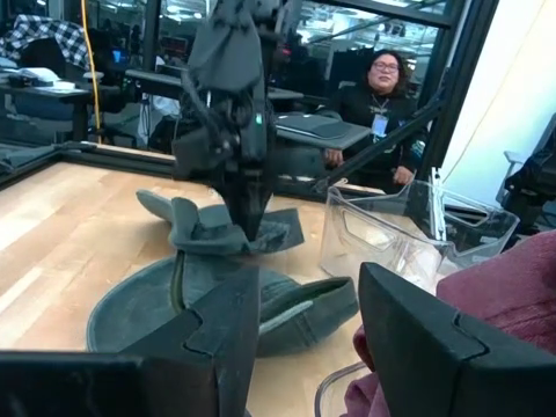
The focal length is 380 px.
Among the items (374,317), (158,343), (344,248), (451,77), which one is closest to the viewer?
(158,343)

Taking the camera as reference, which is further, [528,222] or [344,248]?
[528,222]

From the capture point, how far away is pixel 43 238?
461 millimetres

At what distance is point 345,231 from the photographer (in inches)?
18.61

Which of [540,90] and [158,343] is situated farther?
[540,90]

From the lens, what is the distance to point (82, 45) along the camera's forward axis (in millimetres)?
3478

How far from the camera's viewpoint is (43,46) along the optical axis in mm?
3461

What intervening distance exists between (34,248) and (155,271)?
0.537 ft

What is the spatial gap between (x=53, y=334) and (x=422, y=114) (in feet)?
2.386

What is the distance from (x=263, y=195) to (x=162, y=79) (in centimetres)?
108.9

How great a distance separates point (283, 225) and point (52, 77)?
8.990 feet

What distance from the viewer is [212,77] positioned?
1.114 ft

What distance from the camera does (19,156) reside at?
658 millimetres

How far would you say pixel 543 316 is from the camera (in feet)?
0.508

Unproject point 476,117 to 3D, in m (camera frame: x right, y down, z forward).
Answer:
(1.809, -0.828, 3.460)

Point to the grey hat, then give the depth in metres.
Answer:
(139, 304), 0.359 metres

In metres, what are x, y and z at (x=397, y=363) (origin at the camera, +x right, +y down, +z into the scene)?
(0.024, 0.031, 0.075)

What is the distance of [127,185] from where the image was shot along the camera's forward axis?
68.7cm
